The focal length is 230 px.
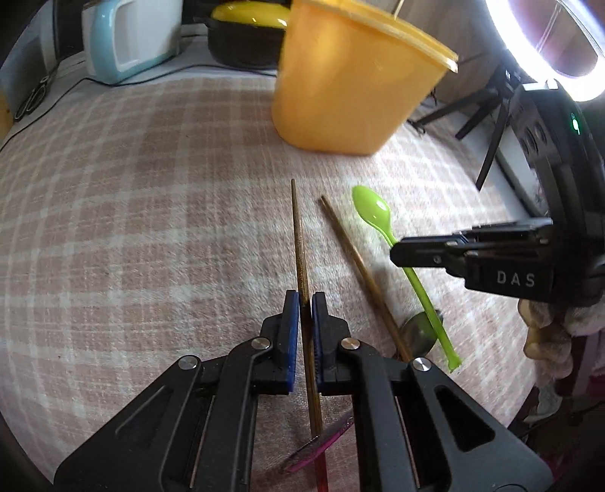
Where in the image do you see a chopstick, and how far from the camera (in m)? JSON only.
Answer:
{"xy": [300, 246], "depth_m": 0.156}

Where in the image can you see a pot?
(246,34)

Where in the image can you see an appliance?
[128,38]

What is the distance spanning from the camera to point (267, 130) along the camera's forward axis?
204mm

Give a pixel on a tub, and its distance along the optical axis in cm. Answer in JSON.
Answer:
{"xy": [351, 83], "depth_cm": 13.7}

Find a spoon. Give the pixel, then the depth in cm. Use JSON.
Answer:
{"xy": [382, 219], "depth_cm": 16.5}

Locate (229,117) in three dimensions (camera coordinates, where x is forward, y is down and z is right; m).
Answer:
(0.200, -0.120, -0.073)

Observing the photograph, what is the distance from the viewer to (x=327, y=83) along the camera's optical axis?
5.40 inches

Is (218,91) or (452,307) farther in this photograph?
(218,91)

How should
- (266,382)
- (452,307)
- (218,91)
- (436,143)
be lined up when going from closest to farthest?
(266,382), (452,307), (218,91), (436,143)

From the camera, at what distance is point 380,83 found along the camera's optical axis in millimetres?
137

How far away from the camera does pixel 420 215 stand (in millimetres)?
214

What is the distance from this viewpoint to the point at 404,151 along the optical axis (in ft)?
0.849

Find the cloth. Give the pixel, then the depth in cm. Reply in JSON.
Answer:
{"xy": [151, 211], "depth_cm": 14.0}

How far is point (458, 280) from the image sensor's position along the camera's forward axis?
0.636 ft

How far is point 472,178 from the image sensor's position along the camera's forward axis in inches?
11.92

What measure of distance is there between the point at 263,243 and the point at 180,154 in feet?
0.349

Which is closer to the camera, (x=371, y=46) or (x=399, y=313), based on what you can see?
(x=371, y=46)

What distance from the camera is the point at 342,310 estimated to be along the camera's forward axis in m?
0.150

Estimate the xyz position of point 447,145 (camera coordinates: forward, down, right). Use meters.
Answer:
(0.323, -0.163, 0.248)

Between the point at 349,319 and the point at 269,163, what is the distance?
137 mm

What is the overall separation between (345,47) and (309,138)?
0.092 metres

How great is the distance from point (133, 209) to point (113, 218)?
0.73 inches
